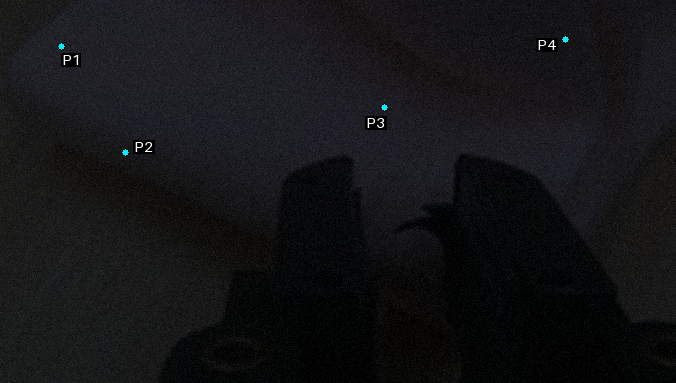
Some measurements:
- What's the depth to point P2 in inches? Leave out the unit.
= 4.3
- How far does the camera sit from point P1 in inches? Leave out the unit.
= 4.6
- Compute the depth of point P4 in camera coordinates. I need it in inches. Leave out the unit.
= 4.0
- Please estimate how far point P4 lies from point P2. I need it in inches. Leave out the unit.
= 2.3
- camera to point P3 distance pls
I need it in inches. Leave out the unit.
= 4.2
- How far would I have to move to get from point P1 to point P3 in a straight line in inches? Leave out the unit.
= 1.8
